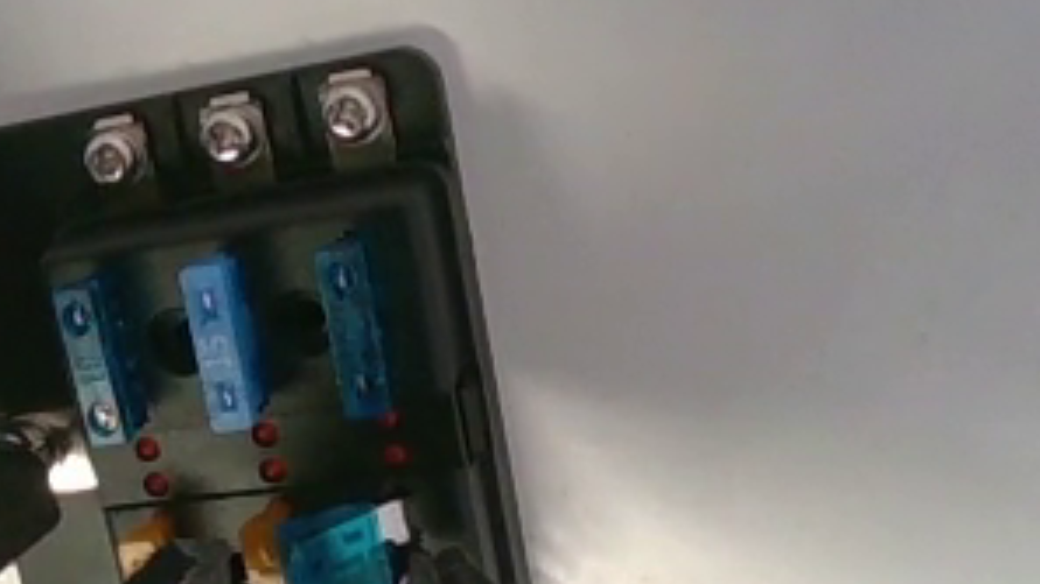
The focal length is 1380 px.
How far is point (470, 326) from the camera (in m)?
0.161
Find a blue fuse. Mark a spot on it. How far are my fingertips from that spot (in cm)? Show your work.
Where the fingertips would meet: at (286, 574), depth ≈ 14.9 cm
Blue fuse: at (225, 337), depth ≈ 15.2 cm
Ahead = object depth − fingertip depth = 15.2 − 14.9 = 0.3 cm
Right of the fingertips ≈ -0.7 cm
Down from the fingertips ≈ -2.6 cm
Straight-line distance = √(ahead² + right² + down²) = √(0.3² + (-0.7)² + (-2.6)²) = 2.7 cm
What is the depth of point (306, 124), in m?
0.164
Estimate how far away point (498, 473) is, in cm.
16.5
